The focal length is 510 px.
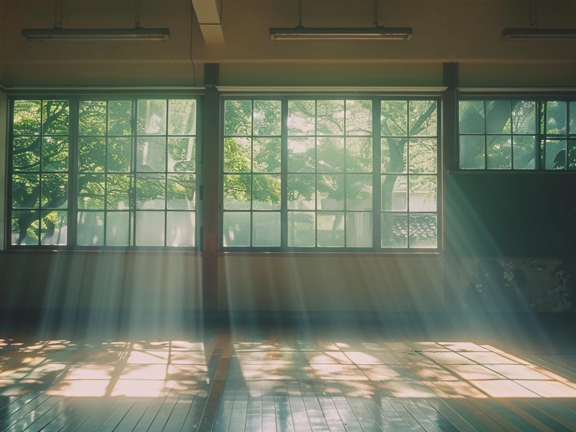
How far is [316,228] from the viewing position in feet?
21.7

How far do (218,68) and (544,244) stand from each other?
467 cm

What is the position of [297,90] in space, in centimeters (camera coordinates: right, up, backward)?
(12, 160, -655)

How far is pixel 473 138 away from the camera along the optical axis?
6627 millimetres

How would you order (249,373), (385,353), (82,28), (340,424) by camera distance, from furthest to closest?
1. (82,28)
2. (385,353)
3. (249,373)
4. (340,424)

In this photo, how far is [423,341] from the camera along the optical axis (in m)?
5.46

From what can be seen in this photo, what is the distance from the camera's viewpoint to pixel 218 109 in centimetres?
655

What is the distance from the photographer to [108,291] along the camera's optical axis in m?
6.42

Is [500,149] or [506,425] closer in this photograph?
[506,425]

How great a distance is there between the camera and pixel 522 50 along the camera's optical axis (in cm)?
654

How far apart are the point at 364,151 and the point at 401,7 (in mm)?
1838

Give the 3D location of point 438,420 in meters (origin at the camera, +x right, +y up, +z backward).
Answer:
(0.88, -1.19, -3.04)

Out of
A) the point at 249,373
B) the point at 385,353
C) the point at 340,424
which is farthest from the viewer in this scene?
the point at 385,353

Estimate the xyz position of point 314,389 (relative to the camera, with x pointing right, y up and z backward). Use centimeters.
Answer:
(19, -122, -361)

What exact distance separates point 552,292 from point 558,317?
1.01 feet

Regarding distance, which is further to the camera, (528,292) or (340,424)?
(528,292)

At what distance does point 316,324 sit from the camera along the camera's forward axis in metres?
6.28

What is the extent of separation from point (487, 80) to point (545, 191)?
5.16 ft

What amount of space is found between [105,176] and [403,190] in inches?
152

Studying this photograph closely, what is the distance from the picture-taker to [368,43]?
6485 millimetres

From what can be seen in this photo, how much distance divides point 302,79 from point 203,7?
1.65 m

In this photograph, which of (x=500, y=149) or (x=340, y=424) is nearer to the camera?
(x=340, y=424)

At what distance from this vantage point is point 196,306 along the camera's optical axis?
6.44 meters
